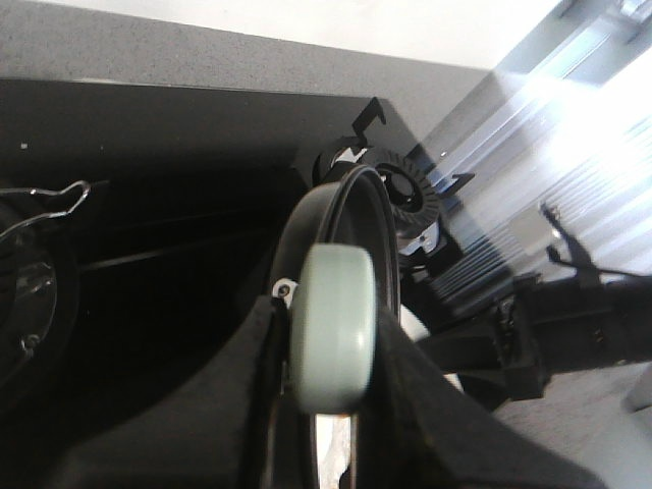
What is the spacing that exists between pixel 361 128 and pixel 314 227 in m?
0.423

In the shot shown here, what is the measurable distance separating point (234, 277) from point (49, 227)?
5.39 inches

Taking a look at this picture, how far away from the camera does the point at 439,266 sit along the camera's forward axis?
1.802 feet

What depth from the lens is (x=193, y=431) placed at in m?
0.064

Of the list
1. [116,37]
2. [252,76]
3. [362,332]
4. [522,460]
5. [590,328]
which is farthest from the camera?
[252,76]

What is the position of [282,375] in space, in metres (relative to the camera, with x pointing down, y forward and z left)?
(0.035, 0.113, 0.010)

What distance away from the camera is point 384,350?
0.099 meters

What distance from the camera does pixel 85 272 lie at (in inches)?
13.53

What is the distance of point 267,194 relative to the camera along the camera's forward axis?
48.5 centimetres

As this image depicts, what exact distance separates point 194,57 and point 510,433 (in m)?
0.565

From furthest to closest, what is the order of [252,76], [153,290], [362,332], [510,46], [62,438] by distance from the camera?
[510,46]
[252,76]
[153,290]
[62,438]
[362,332]

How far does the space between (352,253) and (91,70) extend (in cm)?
43.9

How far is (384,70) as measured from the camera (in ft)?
2.664

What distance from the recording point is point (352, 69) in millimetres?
753

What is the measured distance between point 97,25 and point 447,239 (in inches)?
16.71

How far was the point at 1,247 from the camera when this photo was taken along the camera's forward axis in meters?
0.294

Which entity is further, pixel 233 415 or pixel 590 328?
pixel 590 328

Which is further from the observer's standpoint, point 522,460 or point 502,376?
point 502,376

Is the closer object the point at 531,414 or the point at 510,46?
the point at 531,414

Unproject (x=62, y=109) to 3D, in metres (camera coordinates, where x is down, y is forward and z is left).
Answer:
(-0.093, 0.417, 0.218)

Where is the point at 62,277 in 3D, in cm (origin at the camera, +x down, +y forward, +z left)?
(3.6, 32.3, 17.0)

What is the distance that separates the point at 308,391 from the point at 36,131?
378 mm

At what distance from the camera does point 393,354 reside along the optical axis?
97mm
